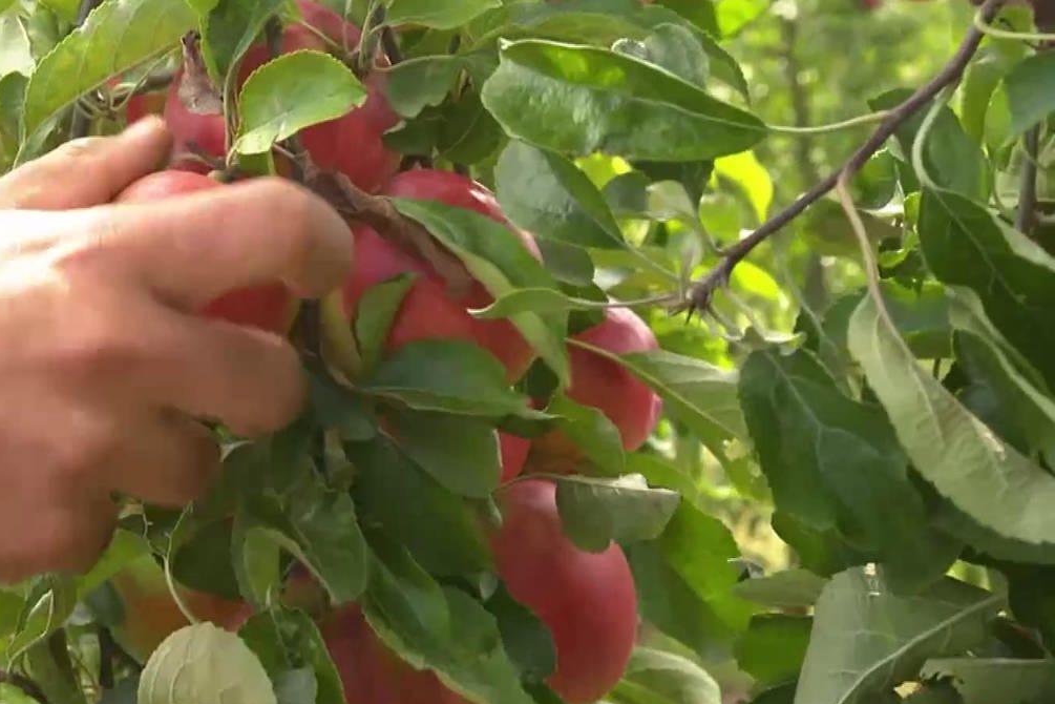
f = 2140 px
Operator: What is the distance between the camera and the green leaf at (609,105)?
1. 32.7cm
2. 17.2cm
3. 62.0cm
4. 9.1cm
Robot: 3
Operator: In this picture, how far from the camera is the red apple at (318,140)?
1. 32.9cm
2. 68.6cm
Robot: 2
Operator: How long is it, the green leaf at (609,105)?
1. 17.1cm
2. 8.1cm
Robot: 2
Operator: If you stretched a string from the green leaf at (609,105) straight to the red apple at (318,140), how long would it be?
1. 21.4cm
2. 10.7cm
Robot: 2
